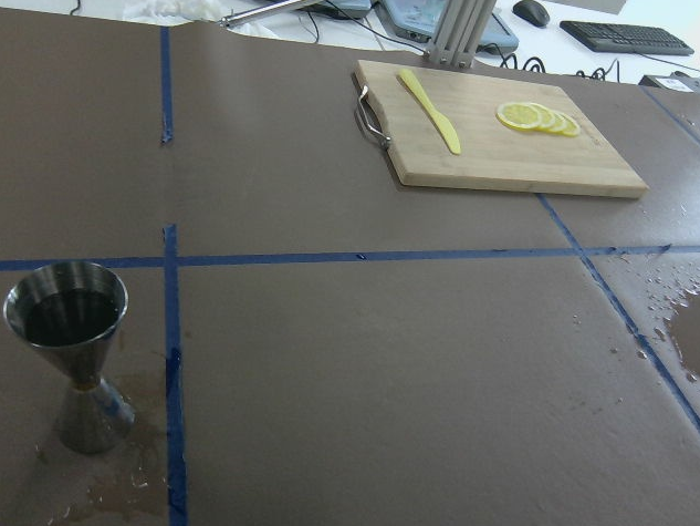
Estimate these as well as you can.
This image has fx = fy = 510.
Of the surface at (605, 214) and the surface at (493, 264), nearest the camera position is the surface at (493, 264).
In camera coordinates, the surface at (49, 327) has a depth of 23.8 cm.
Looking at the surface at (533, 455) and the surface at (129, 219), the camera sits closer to the surface at (533, 455).
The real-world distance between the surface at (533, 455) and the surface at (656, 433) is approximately 11.6 cm.
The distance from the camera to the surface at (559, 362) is 42.3 cm.
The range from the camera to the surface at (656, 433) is 39.6 cm.
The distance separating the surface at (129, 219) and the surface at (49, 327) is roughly 19.5 cm.
